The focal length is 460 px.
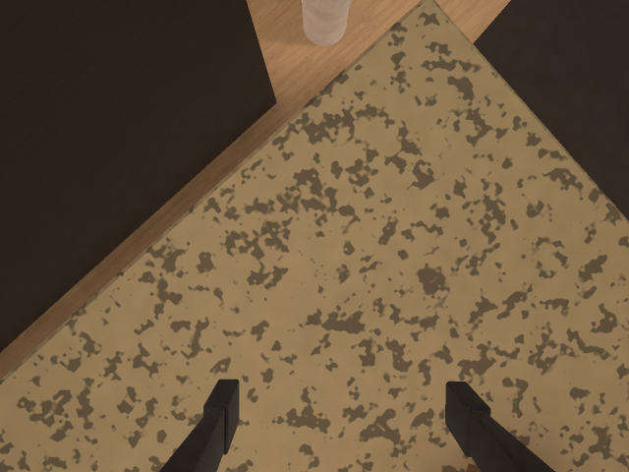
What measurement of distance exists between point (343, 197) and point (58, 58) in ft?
1.035

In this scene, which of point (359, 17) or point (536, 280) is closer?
point (536, 280)

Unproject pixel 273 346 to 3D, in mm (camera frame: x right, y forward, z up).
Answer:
(-18, 202, -48)

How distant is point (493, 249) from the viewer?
0.201 meters

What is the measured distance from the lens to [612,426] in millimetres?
203

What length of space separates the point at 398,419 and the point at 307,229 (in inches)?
3.63

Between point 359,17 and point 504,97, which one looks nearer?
point 504,97

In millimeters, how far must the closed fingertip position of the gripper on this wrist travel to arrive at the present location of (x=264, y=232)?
83

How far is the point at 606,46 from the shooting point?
583 millimetres

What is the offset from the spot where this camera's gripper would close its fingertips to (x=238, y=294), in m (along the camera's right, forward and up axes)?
(-0.042, 0.056, 0.027)

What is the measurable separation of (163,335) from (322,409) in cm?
7.7

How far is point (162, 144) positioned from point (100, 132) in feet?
0.547

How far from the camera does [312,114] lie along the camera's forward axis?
199 mm

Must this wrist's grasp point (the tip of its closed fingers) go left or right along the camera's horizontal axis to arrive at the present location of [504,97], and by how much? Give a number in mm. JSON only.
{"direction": "right", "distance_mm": 73}

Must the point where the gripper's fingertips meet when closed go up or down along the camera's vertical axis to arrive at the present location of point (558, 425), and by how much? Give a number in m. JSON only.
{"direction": "down", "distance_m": 0.031}

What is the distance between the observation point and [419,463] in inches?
7.99

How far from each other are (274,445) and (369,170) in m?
0.127

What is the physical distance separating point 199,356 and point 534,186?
0.536ft

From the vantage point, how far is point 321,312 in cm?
20.1

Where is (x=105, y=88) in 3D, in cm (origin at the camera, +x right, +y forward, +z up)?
(-21.1, 46.7, 14.8)

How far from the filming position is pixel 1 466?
0.665 ft

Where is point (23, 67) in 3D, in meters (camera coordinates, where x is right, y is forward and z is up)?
(-0.227, 0.360, 0.131)

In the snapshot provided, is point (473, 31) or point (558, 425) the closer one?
point (558, 425)

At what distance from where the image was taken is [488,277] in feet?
0.660

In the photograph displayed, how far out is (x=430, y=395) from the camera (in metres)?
0.202
